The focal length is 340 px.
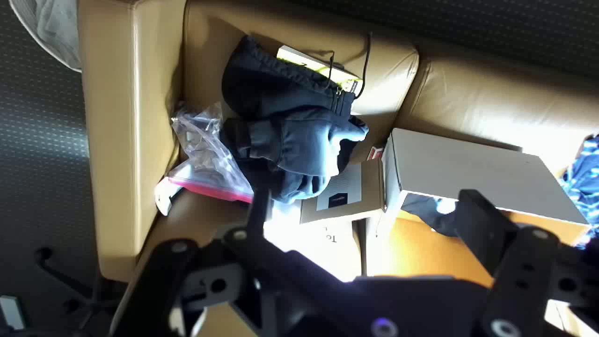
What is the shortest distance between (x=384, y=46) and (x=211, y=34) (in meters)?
0.412

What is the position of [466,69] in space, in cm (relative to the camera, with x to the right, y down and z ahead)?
(41.3, -24.9, 86.1)

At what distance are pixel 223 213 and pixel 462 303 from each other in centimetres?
94.3

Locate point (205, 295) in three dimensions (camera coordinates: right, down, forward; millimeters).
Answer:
(-32, 42, 114)

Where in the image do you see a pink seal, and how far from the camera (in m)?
[212,190], 0.912 m

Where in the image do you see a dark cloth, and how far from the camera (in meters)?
(427, 210), 0.957 meters

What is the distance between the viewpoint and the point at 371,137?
93.5 centimetres

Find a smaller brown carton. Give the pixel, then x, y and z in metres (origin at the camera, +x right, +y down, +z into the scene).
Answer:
[346,192], at (0.121, 0.064, 0.931)

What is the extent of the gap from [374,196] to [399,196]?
0.411 ft

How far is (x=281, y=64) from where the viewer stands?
76.5cm

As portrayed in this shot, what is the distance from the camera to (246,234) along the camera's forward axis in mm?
117

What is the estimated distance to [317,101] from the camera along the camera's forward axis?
2.565 ft

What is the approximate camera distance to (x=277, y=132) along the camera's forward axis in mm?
764

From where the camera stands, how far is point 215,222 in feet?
3.163

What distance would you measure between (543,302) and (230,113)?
842 mm

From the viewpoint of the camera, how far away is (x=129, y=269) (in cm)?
88.4

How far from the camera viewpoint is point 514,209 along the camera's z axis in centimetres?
70.9
